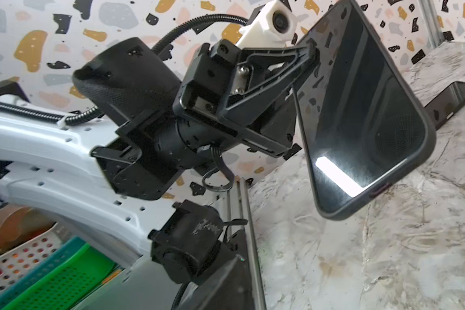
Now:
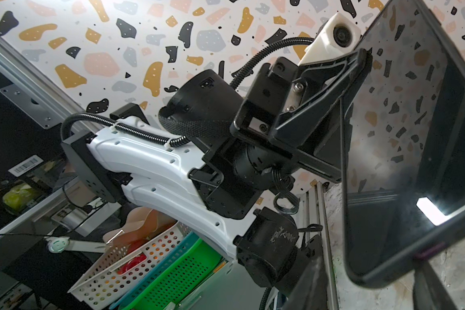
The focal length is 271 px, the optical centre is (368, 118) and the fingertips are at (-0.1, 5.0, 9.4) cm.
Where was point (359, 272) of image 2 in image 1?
[330, 210]
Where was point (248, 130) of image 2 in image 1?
[193, 110]
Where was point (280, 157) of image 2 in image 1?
[223, 135]
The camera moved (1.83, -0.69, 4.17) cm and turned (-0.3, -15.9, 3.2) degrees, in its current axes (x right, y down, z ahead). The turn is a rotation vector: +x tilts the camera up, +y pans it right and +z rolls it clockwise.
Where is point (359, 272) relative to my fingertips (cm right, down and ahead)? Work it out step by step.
Match in image 1: (330, 210)
Lens distortion: small
With the camera's turn undone = (330, 210) rotated by (0.3, 15.9, -3.2) degrees = (411, 209)
Disparity in y = 209 - 272 = -63 px
Pixels from centre = 209 - 118 = 91 px
Depth = (focal length * move down - pixels from centre * move ahead) / disparity = (271 * (-0.69) - 91 * 4.17) / (-63) = (-186.99 - 379.47) / (-63) = -566.46 / (-63) = 9.0 cm
Right of the camera ≈ -0.3 cm
Down from the camera ≈ 4.8 cm
From the fingertips = (right, down, depth) - fingertips = (-0.3, 4.8, 9.0) - (-0.1, 5.0, 9.4) = (-0.2, -0.2, -0.4) cm
Would the fingertips close on that exact spot? yes
